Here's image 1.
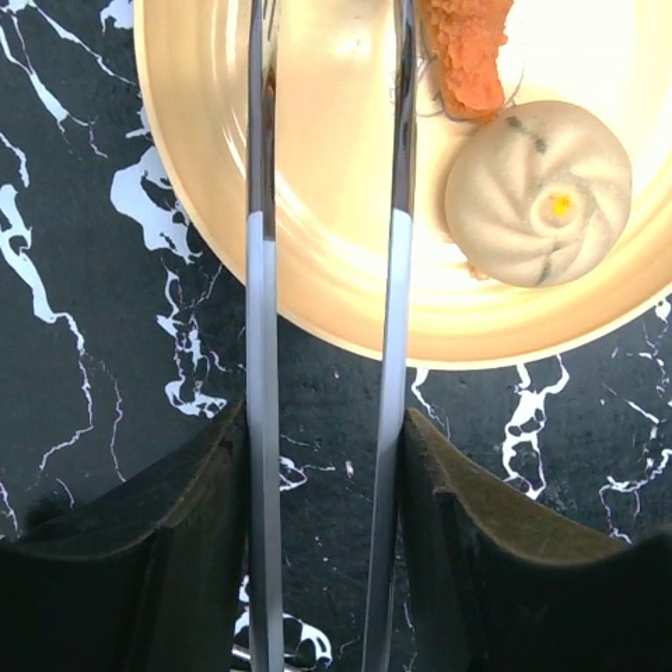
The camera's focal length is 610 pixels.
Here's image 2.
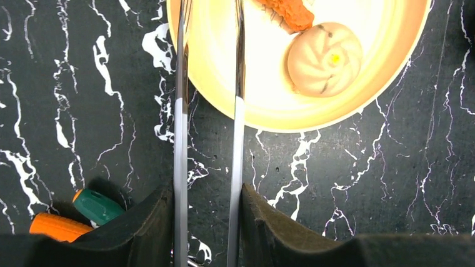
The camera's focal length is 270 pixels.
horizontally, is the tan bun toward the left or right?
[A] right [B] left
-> A
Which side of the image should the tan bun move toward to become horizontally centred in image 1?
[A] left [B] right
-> A
